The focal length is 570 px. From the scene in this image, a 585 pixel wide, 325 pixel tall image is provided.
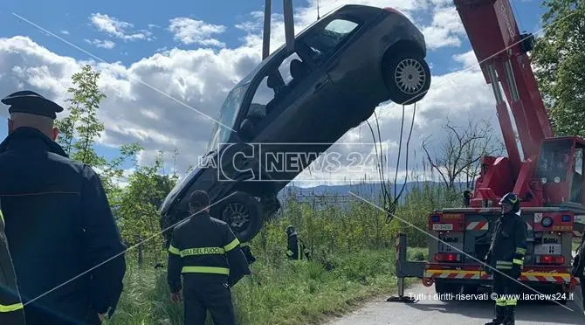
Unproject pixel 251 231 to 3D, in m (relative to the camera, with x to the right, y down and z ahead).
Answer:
(-0.55, 0.93, 7.61)

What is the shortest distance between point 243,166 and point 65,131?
7.72ft

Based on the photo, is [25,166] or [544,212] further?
[544,212]

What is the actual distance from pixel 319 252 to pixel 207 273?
7527 millimetres

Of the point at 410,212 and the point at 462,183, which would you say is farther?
the point at 462,183

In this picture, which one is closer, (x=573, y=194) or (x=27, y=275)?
(x=27, y=275)

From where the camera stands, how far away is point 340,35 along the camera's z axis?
25.8ft

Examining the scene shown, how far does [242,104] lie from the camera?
7.75 meters

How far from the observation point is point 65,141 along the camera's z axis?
7.51 meters

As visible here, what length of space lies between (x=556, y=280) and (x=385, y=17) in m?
4.46

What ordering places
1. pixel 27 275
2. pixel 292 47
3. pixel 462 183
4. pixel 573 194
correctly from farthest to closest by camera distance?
pixel 462 183, pixel 573 194, pixel 292 47, pixel 27 275

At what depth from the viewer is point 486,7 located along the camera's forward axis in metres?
9.54

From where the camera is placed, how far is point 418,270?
9297 mm

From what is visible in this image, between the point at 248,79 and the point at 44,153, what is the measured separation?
5.15 m

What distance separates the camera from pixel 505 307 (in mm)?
6777

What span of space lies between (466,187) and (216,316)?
17982mm

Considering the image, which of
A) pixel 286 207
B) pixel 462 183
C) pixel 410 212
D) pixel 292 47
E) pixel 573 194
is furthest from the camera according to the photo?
pixel 462 183

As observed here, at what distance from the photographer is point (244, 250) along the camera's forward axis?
7801 mm

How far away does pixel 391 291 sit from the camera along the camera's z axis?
10.4m

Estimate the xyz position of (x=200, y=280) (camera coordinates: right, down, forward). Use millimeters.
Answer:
(-828, 1056, 5129)

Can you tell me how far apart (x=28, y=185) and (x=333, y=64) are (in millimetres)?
5306

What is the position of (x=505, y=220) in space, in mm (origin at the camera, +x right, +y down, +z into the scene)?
(2671, 729, 7168)

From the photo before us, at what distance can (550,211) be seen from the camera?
8406 millimetres
